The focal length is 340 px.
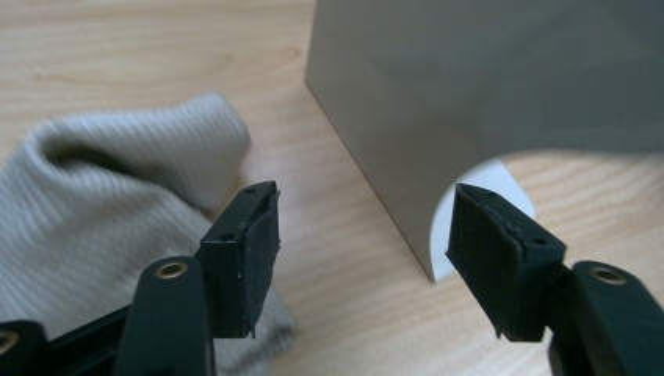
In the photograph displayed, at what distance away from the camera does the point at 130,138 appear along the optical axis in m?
0.11

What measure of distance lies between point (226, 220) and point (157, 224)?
5.7 centimetres

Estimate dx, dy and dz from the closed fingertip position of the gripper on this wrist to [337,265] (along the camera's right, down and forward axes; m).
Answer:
(-0.007, 0.029, 0.047)

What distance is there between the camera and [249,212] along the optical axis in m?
0.08

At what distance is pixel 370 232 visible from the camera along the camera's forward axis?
0.17 m

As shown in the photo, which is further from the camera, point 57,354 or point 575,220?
point 575,220

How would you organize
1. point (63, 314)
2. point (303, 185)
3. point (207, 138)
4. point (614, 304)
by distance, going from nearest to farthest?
point (614, 304) < point (63, 314) < point (207, 138) < point (303, 185)

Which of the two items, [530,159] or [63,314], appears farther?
[530,159]

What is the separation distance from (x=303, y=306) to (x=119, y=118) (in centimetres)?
10.1

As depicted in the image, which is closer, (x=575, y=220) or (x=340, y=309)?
(x=340, y=309)

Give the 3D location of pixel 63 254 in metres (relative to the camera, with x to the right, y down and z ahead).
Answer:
(-0.085, 0.021, 0.107)

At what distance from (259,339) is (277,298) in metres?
0.02

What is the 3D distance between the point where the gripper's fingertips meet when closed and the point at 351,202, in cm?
6.3

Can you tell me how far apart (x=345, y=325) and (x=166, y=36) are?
0.622 feet

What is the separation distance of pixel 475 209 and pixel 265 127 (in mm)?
129

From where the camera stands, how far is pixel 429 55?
0.401 ft

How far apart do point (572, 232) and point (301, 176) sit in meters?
0.16

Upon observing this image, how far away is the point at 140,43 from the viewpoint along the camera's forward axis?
0.20 meters

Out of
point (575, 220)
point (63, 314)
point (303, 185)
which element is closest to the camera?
point (63, 314)

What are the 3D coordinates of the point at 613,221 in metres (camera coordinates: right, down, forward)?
(0.172, 0.020, 0.206)

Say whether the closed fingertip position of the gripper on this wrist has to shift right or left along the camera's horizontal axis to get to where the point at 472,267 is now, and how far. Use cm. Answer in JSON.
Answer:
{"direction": "right", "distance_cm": 2.7}

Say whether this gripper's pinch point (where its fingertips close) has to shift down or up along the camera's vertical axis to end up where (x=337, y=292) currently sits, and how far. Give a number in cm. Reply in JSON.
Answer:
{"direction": "down", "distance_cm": 4.0}

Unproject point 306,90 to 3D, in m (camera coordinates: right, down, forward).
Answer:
(-0.016, -0.059, 0.203)

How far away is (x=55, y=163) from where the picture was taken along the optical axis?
0.311 feet

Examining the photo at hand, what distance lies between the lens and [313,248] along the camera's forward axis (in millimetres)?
162

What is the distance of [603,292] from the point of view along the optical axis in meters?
0.06

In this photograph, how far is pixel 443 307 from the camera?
0.16 metres
